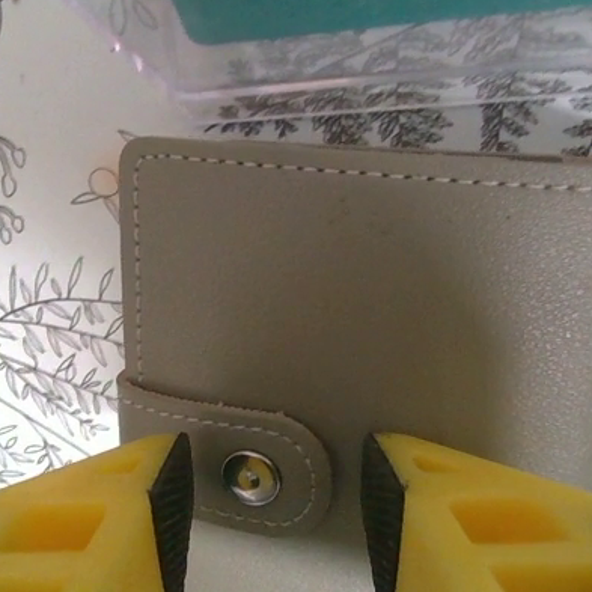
how far left-right is the card holder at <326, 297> relative to the hand
Give it in millimetres. right: 7
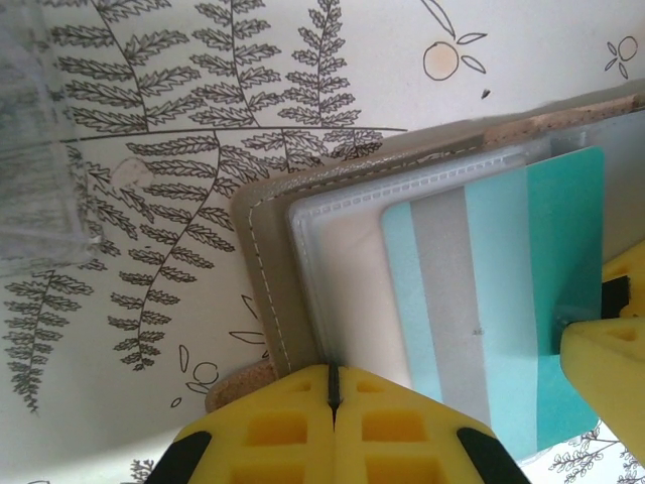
how far left-right is the teal credit card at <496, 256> relative to the hand
Give it in millimetres. right: 38
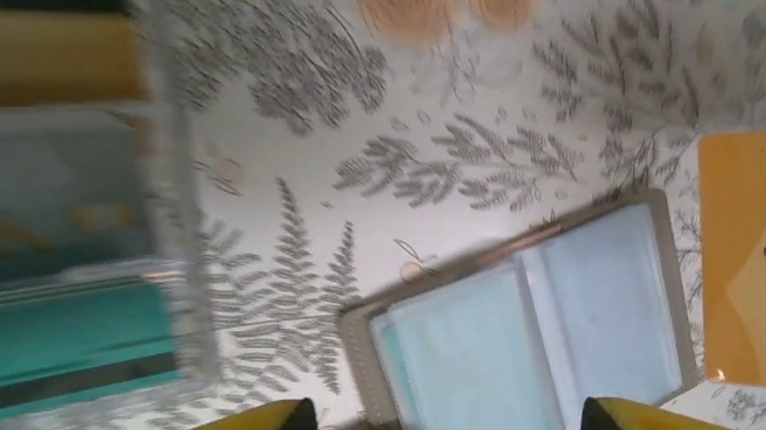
how far left-right is the teal credit card at <73, 343> relative to the hand
Give it in millimetres. left: 90
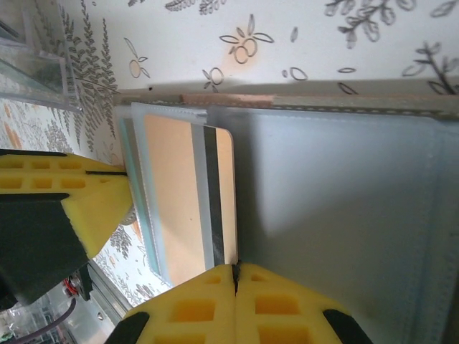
how far left-right is the thin leaf at <263, 37> relative to the hand
Give it in millimetres. right: 8
